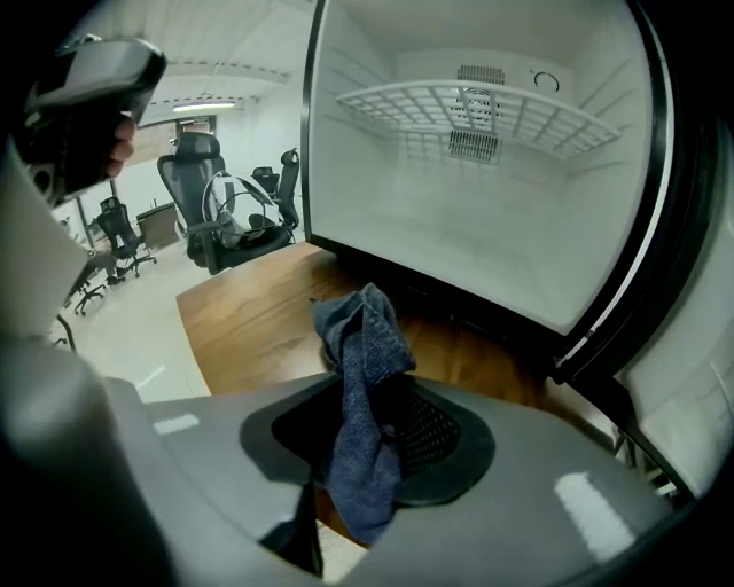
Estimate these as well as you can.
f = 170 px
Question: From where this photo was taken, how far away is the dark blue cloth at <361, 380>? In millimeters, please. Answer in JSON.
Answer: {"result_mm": 80}

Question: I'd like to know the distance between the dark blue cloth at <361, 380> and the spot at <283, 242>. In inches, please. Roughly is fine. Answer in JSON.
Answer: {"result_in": 45}

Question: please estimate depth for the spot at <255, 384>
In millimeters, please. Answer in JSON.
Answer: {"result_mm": 120}

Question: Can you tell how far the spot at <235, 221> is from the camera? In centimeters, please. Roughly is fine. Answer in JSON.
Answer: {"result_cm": 65}

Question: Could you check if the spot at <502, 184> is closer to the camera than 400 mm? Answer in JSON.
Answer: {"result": true}

